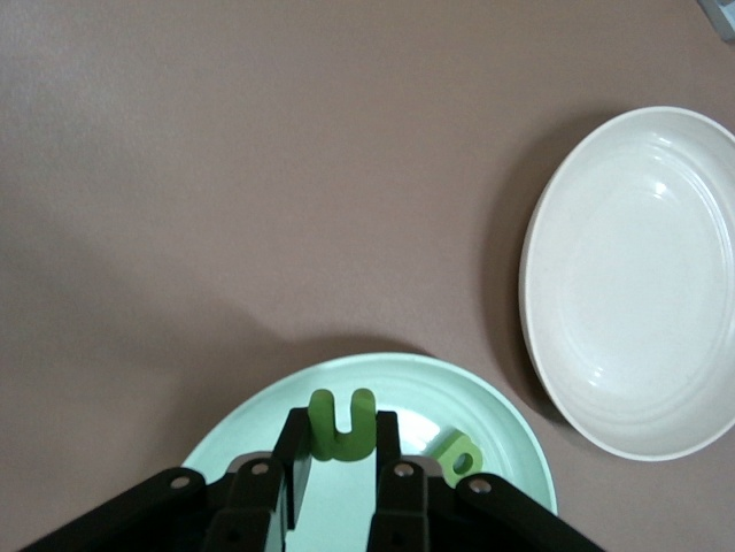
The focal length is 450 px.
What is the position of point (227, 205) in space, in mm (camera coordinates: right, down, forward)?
(-64, -34, 198)

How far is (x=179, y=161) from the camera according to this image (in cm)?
19.1

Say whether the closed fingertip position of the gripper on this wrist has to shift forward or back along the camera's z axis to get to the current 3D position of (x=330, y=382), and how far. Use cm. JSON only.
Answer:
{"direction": "forward", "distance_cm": 3.2}

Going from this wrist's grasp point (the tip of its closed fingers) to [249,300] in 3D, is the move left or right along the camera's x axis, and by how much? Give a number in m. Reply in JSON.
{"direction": "left", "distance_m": 0.045}

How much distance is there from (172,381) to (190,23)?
155 mm

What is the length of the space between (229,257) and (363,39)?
123mm

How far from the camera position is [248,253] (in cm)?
20.1

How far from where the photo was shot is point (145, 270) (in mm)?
188

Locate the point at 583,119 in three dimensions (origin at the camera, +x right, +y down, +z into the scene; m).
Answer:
(0.124, -0.094, 0.257)

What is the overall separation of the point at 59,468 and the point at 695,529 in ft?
1.224

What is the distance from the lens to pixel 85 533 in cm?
9.1

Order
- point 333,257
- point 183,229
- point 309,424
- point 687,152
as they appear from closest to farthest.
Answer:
point 309,424 → point 183,229 → point 333,257 → point 687,152

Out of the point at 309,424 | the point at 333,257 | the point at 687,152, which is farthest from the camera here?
the point at 687,152

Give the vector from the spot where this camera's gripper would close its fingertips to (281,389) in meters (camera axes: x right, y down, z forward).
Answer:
(-0.026, -0.018, 0.018)

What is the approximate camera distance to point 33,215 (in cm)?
17.5

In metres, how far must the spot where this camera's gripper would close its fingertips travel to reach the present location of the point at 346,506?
0.068

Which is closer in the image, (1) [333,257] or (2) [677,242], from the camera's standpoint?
(1) [333,257]

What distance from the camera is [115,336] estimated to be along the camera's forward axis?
0.607 feet

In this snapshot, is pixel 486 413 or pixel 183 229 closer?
pixel 183 229

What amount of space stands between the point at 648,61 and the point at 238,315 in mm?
284

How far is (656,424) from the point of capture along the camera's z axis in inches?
10.48

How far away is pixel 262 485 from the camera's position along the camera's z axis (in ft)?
0.362

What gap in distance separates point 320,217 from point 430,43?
4.22 inches

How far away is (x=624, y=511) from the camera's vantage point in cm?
27.5

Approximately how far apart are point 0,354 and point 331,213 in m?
0.146

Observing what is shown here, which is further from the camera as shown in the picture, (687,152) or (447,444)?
(687,152)

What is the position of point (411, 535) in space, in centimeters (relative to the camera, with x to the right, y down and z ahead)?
(0.8, 5.0, 8.6)
